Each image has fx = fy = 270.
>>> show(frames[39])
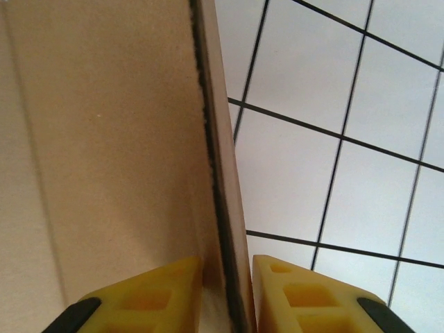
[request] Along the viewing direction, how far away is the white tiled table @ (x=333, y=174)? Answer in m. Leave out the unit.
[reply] 0.248
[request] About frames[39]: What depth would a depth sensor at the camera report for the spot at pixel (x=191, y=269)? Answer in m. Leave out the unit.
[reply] 0.079
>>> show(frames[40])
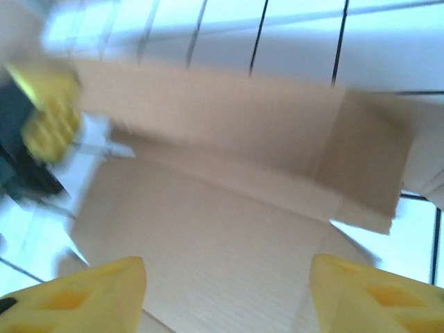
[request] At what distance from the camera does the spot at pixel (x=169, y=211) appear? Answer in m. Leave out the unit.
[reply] 0.330
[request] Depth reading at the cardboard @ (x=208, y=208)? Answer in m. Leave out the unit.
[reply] 0.310
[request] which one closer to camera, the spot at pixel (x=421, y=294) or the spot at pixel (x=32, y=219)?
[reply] spot at pixel (x=421, y=294)
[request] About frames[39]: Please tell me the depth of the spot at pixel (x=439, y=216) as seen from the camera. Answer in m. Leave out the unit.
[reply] 0.288
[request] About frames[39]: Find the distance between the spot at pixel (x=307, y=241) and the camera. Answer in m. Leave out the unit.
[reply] 0.243
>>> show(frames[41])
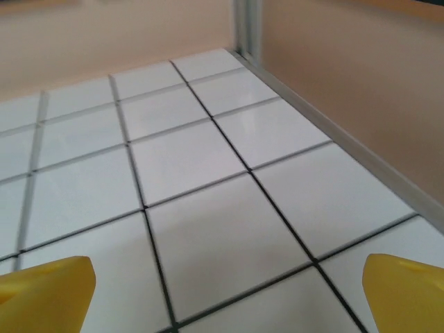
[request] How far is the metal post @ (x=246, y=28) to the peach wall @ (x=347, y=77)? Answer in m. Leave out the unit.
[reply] 0.251
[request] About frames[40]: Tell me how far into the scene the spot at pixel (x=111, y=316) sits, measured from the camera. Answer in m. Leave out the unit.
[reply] 0.069
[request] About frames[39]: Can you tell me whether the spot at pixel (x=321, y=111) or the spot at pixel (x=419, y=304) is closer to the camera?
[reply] spot at pixel (x=321, y=111)
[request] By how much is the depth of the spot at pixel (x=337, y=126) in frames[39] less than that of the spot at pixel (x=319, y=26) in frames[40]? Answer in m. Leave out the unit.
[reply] 0.068
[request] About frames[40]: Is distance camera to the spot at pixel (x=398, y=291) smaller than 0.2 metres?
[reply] yes
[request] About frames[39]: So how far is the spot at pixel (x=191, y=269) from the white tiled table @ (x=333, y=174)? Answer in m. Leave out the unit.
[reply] 0.203
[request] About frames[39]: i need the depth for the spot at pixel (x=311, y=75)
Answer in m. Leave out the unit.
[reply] 0.237
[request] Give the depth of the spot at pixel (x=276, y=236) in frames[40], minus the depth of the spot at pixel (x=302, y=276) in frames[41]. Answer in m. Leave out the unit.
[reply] 0.092
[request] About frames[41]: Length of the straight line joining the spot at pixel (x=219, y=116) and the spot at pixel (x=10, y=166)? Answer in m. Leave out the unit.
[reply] 0.234
